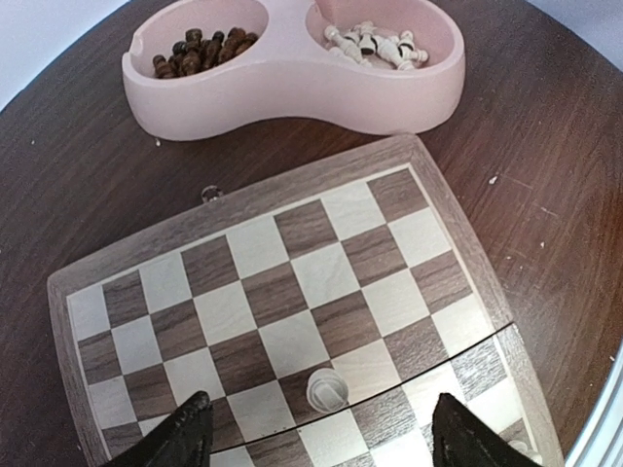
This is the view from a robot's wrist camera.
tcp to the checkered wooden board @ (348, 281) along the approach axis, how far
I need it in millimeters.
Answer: approximately 94 mm
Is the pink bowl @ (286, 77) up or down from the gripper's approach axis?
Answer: up
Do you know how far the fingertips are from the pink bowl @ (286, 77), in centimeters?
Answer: approximately 21 cm
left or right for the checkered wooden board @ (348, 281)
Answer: right
